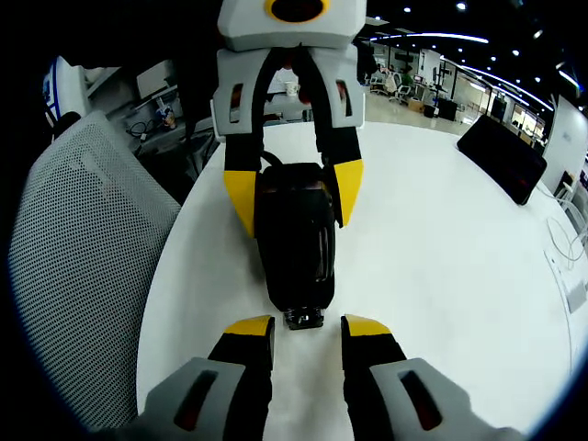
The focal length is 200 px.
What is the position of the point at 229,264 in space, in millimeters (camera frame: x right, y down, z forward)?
(-66, 34, 167)

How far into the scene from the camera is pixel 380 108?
3.118 m

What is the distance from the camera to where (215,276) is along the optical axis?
15.9 centimetres

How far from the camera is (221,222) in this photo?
8.02 inches

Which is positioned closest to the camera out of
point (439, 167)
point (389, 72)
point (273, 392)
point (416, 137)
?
point (273, 392)

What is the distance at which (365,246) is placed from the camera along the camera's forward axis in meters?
0.172

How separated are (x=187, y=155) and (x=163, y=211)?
104.9 centimetres

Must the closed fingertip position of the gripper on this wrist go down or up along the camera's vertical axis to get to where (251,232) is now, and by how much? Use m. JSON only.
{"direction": "up", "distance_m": 0.057}

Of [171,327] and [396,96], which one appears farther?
[396,96]

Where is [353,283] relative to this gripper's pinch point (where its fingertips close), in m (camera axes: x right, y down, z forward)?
(0.038, -0.016, 0.023)

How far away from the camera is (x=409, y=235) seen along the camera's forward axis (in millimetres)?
177

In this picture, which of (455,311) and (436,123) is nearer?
(455,311)

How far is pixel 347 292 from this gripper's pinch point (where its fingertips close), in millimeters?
38

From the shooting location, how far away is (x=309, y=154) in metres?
0.297

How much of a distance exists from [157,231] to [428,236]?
1.045 ft

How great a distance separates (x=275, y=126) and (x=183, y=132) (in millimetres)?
720

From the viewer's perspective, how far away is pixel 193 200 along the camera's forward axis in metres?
0.236

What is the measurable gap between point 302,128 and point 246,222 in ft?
1.109

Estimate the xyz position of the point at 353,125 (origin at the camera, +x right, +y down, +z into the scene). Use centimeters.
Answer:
(3.4, -6.6, 11.3)

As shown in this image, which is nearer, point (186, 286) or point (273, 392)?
point (273, 392)

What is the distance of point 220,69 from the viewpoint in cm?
8.6

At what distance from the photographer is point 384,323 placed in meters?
0.123

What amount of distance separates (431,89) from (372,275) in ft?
17.962

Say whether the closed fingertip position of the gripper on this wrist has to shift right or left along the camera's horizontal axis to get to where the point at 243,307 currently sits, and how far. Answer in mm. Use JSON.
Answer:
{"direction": "left", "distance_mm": 49}

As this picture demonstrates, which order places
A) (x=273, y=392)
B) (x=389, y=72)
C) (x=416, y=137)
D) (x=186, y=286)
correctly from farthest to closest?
(x=389, y=72)
(x=416, y=137)
(x=186, y=286)
(x=273, y=392)

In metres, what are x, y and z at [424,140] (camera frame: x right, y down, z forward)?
(0.287, -0.201, 0.355)

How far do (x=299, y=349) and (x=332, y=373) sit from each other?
0.095ft
